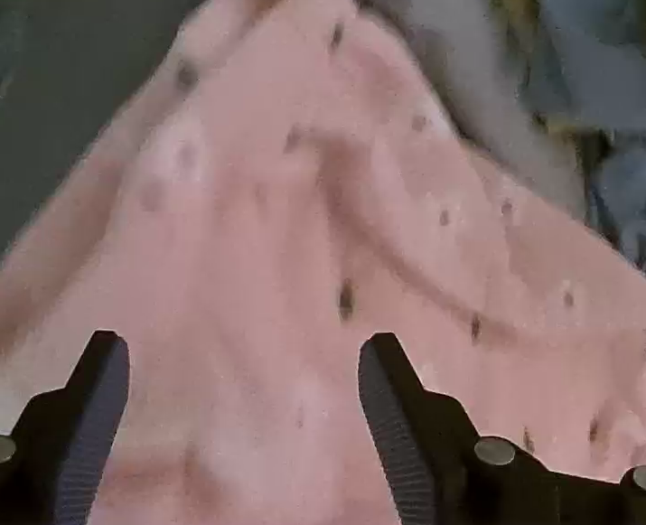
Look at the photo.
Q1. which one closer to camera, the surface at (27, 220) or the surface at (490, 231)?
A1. The surface at (27, 220) is nearer the lens.

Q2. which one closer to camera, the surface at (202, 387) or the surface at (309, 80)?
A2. The surface at (202, 387) is nearer the lens.

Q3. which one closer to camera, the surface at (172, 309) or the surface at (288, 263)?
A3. The surface at (172, 309) is nearer the lens.

